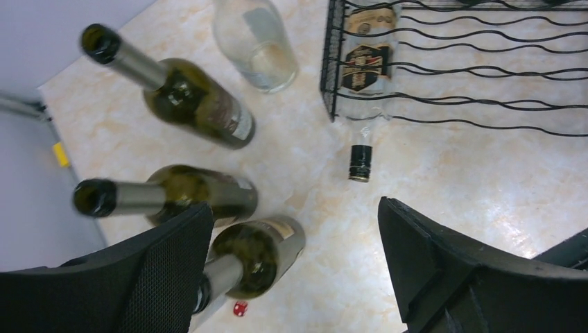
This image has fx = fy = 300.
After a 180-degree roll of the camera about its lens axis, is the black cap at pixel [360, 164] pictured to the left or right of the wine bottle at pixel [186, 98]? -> left
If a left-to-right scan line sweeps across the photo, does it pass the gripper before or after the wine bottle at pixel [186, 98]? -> after
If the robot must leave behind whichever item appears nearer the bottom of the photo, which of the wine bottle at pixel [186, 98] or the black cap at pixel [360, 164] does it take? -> the wine bottle
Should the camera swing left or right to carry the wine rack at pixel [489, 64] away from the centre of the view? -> left
